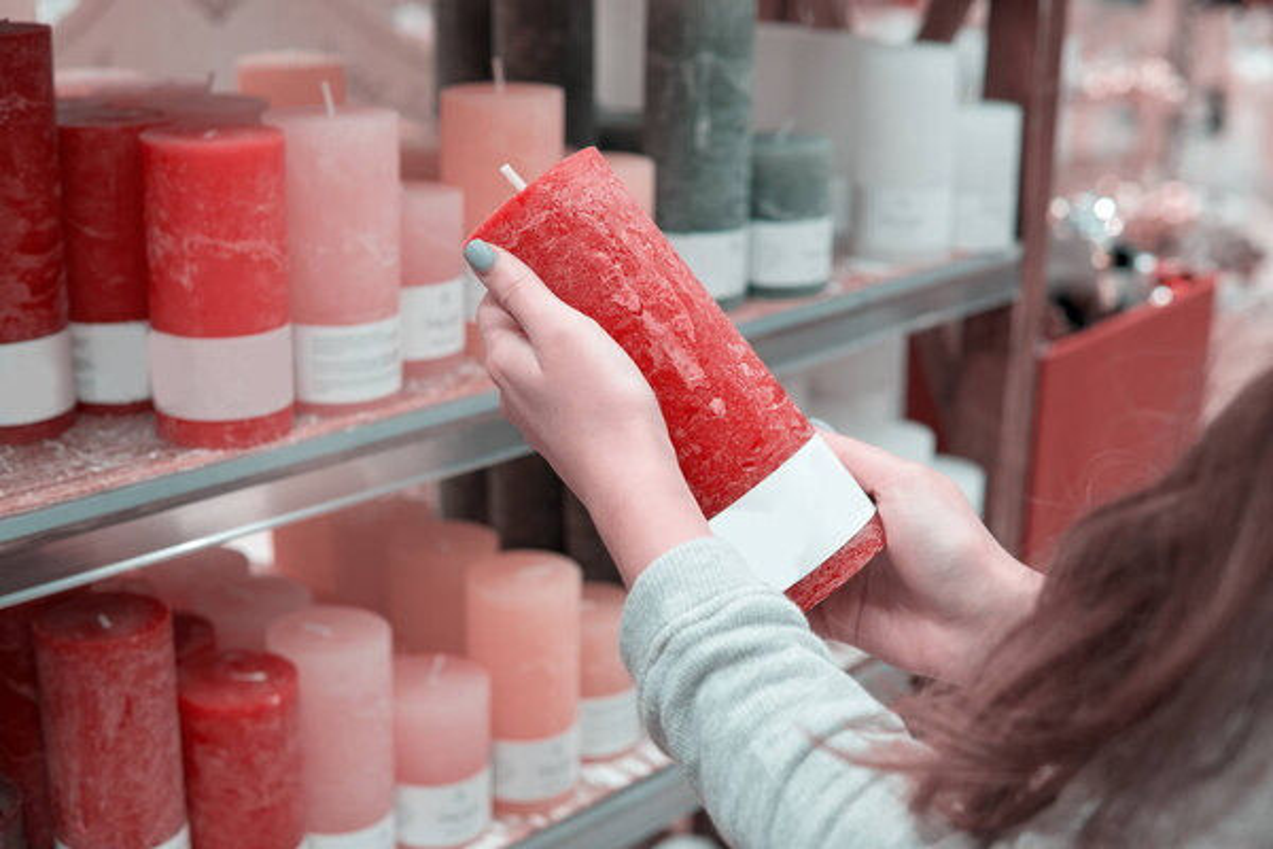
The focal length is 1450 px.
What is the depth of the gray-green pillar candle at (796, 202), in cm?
121.6
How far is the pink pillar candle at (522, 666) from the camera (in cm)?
116.1
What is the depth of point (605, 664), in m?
1.247
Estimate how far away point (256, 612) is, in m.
1.118
